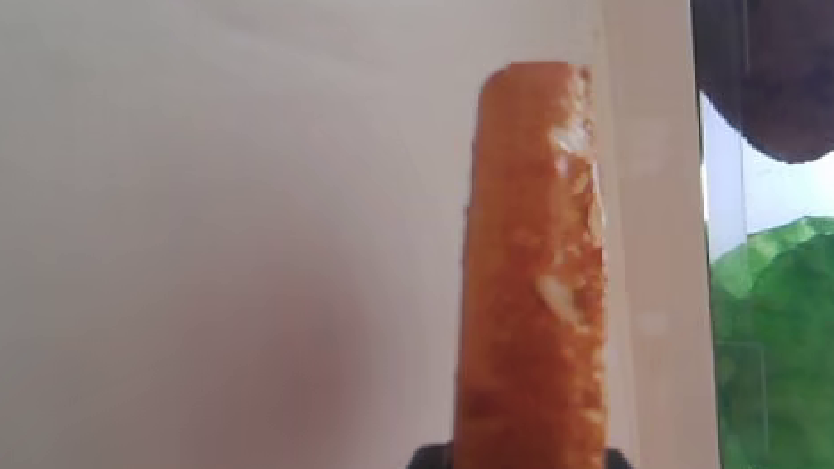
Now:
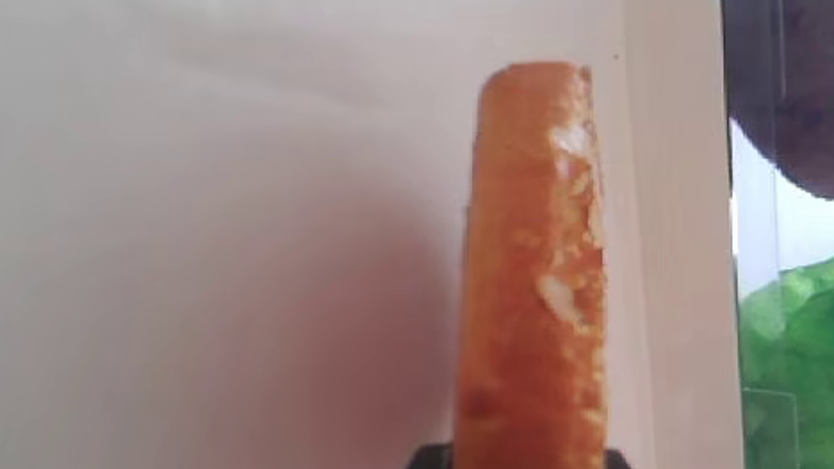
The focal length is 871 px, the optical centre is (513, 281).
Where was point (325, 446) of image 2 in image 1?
[345, 375]
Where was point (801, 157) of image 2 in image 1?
[764, 126]
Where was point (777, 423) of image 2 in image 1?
[746, 372]
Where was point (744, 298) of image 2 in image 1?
[715, 260]
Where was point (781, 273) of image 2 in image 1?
[748, 236]
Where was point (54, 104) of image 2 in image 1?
[118, 63]
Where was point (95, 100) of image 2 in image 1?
[151, 61]
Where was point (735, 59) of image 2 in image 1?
[703, 38]
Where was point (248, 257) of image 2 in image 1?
[279, 204]
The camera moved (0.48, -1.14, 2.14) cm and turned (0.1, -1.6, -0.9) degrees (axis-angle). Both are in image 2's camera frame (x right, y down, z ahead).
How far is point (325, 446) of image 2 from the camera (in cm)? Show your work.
Same point in image 1: (345, 375)
Lens distortion: small
With the camera's turn undone = (345, 375) rotated by (-0.1, 1.6, 0.9) degrees = (369, 374)
Disparity in y = 374 - 446 = -72 px
Pixels from centre = 374 - 281 = 93 px
Depth = (focal length * move down - pixels from centre * move ahead) / disparity = (871 * (-1.14) - 93 * 2.14) / (-72) = (-992.94 - 199.02) / (-72) = -1191.96 / (-72) = 16.6 cm
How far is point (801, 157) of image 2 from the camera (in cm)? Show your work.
Same point in image 1: (764, 126)
Lens distortion: small
With the camera's turn undone = (764, 126) rotated by (-0.1, 1.6, 0.9) degrees = (793, 130)
Disparity in y = 130 - 157 = -27 px
Pixels from centre = 130 - 281 = -151 px
Depth = (focal length * move down - pixels from centre * move ahead) / disparity = (871 * (-1.14) - (-151) * 2.14) / (-27) = (-992.94 - (-323.14)) / (-27) = -669.8 / (-27) = 24.8 cm
